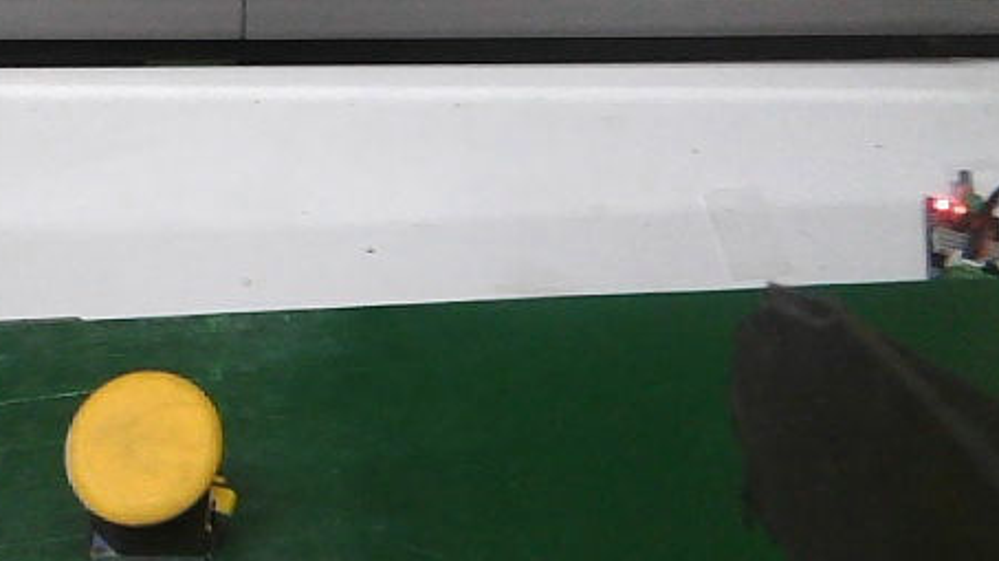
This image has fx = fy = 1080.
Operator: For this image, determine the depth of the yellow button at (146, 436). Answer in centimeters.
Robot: approx. 25.6 cm
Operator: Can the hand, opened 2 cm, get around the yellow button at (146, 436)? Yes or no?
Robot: no
